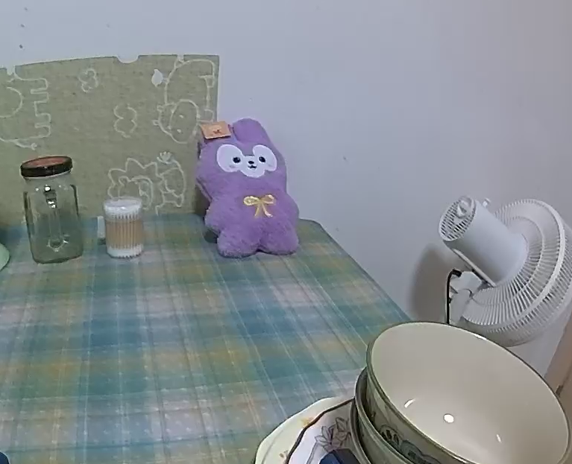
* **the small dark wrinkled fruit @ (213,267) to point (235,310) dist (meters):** Small dark wrinkled fruit not found
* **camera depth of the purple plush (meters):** 0.64
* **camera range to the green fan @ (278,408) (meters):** Green fan not visible
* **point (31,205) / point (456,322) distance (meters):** 0.74
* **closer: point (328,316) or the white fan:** point (328,316)
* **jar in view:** Yes
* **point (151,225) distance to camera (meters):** 0.71
